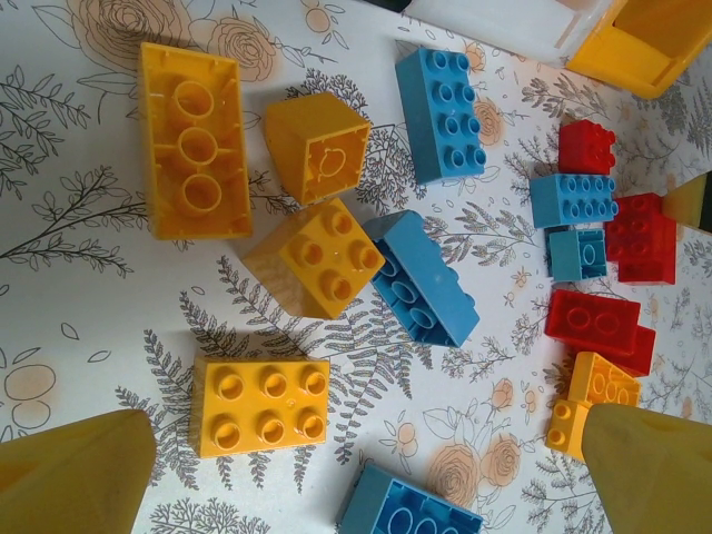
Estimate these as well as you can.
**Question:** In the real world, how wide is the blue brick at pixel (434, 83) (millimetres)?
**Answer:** approx. 36 millimetres

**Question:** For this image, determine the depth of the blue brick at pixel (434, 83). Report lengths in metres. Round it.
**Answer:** approx. 0.21 metres

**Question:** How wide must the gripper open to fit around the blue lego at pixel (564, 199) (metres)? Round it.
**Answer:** approx. 0.03 metres

